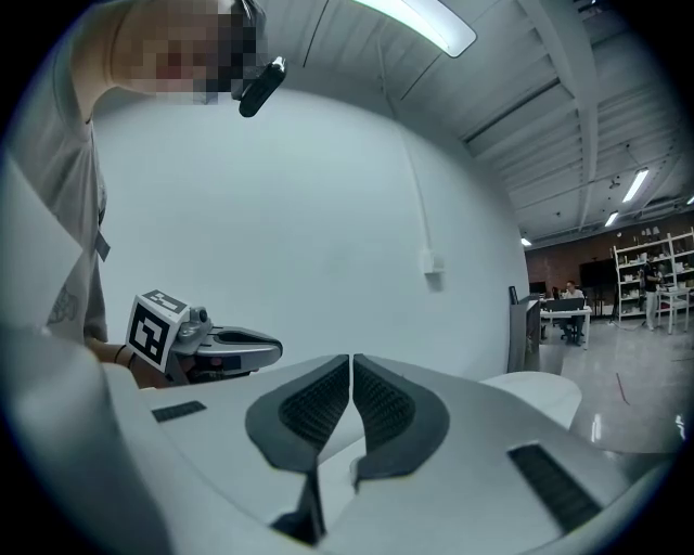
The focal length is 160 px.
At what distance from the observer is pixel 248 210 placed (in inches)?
15.37

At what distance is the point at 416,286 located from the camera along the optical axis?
584 mm

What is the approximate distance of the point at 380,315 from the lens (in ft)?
1.667

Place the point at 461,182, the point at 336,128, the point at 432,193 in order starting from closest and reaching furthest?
the point at 336,128, the point at 432,193, the point at 461,182

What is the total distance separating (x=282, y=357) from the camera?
0.382 m

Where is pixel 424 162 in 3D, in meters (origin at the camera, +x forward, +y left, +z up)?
(0.726, -0.401, 0.614)

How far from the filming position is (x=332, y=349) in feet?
1.433

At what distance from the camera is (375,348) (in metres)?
0.490

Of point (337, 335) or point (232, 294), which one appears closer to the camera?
point (232, 294)

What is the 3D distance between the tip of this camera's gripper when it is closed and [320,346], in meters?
0.355

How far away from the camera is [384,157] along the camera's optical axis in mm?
612

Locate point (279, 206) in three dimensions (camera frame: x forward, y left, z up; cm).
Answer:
(42.5, 20.0, 20.0)

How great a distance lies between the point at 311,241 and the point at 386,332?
1.205 feet

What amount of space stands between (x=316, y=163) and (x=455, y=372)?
1066 mm

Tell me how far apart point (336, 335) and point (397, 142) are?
2.990 ft

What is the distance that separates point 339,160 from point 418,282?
534 mm

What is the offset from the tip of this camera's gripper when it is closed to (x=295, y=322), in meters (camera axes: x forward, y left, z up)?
(0.302, 0.134, -0.067)

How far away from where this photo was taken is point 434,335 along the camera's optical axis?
59.6cm

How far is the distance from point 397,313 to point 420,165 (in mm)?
744

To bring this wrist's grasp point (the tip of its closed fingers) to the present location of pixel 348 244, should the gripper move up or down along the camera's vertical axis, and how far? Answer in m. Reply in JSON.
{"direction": "up", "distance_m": 0.152}

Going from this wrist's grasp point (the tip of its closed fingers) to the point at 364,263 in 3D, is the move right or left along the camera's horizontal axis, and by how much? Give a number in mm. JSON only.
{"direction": "right", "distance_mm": 55}

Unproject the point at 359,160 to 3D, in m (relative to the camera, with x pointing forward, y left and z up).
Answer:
(0.556, -0.039, 0.448)

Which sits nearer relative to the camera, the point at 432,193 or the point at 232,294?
the point at 232,294

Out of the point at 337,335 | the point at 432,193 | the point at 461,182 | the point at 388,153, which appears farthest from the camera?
the point at 461,182

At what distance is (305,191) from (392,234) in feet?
1.070

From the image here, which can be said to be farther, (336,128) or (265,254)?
(336,128)

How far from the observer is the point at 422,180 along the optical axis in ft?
2.258
